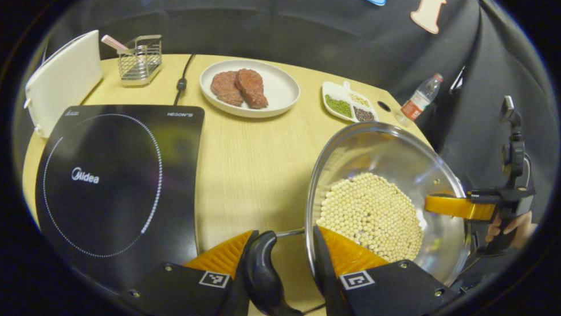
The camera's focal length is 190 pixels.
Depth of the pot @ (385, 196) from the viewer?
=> 9.2 inches.
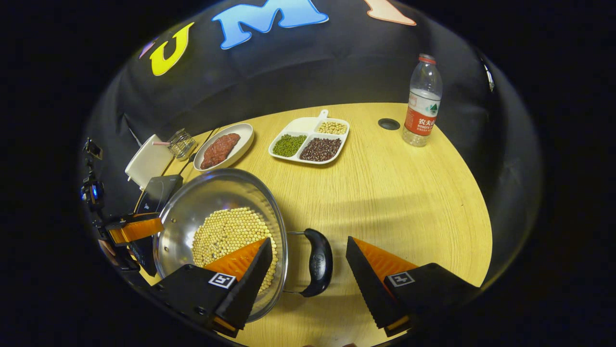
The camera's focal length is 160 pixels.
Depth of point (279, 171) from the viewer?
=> 11.9 inches.
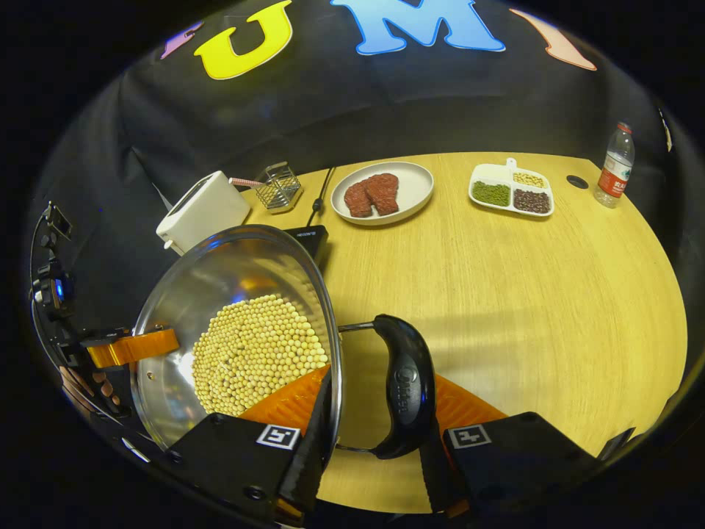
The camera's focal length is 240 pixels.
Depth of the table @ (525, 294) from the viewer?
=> 9.2 inches.
